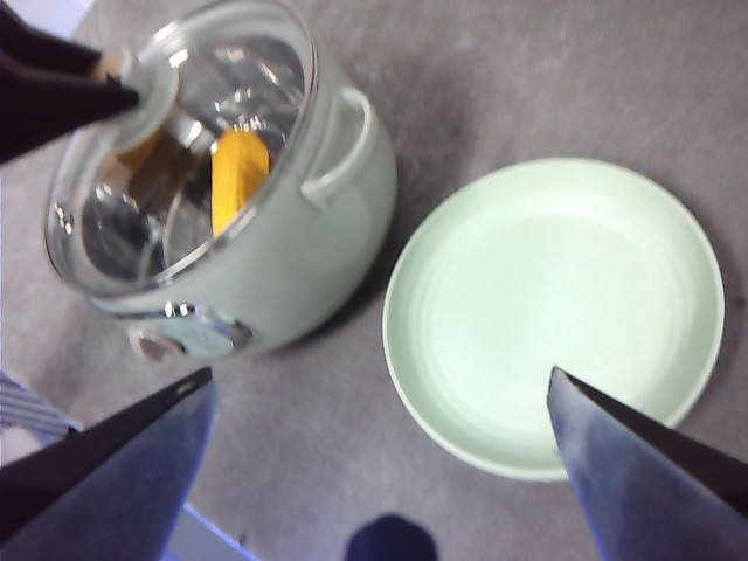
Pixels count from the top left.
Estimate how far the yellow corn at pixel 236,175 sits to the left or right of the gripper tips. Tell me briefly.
111 millimetres to the left, more or less.
